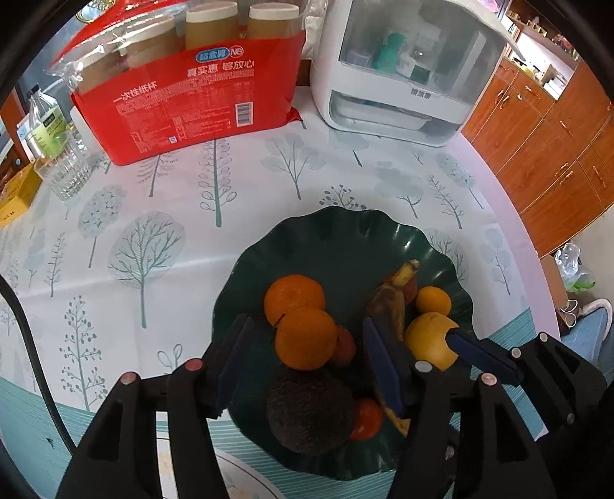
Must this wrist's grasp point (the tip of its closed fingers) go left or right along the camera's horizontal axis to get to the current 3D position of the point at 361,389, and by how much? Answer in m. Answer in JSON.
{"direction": "right", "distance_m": 0.045}

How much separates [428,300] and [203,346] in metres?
0.202

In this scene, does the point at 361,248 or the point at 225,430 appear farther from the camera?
the point at 361,248

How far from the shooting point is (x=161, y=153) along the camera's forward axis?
261 mm

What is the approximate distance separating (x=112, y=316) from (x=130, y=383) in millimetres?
170

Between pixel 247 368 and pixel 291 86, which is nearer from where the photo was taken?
pixel 247 368

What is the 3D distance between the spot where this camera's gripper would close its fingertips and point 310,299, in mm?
37

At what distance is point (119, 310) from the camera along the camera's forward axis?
0.176m

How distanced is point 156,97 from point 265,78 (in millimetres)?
129

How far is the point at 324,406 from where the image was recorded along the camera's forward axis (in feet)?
0.403

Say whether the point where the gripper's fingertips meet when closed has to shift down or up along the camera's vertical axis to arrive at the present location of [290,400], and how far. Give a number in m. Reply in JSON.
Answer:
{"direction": "down", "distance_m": 0.051}

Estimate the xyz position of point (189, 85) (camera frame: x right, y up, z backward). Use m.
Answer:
(-0.128, 0.192, -0.184)

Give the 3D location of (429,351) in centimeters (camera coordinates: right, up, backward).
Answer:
(9.6, -7.0, -15.4)

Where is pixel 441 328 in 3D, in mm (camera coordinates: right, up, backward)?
(106, -54, -157)

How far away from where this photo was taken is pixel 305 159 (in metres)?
0.281

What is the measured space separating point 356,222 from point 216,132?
8.71 inches

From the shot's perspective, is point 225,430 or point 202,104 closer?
point 225,430

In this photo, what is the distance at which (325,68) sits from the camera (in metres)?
0.228

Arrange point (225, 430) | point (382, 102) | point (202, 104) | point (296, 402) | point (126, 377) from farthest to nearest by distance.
point (382, 102)
point (202, 104)
point (225, 430)
point (296, 402)
point (126, 377)

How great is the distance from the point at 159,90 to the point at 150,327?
247 mm

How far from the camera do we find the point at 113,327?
0.168 metres

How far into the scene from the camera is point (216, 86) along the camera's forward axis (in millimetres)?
199

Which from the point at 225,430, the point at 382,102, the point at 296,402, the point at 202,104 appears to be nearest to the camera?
the point at 296,402

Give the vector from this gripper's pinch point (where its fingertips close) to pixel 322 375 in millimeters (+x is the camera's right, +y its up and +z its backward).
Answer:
(11, -38, -6)

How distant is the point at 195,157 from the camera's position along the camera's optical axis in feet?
0.868

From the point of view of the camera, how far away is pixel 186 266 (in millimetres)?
206

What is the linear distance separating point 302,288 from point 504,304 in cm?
28.1
